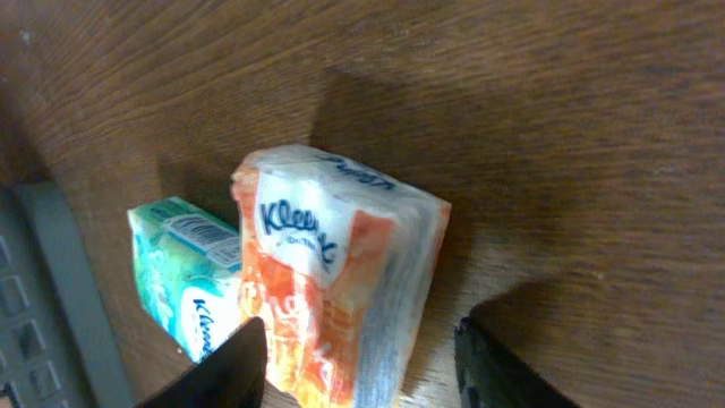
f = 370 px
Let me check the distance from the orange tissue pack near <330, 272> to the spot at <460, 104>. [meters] about 0.047 m
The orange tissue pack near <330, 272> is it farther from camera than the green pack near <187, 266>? no
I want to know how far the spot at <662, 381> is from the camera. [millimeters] about 72 mm
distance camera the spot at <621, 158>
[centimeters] about 6.7 cm
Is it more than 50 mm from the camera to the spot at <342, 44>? yes
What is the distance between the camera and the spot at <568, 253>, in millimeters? about 76 mm
